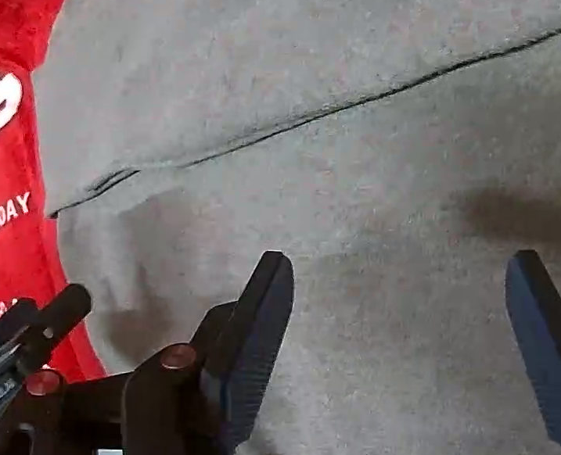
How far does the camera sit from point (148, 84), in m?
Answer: 0.265 meters
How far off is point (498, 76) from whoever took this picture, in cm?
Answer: 14.6 centimeters
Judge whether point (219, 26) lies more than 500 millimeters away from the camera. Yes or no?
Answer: no
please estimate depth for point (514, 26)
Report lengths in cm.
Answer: 13.7 centimeters
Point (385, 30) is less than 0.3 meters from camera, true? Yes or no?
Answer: yes
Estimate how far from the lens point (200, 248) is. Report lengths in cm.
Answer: 26.0 centimeters
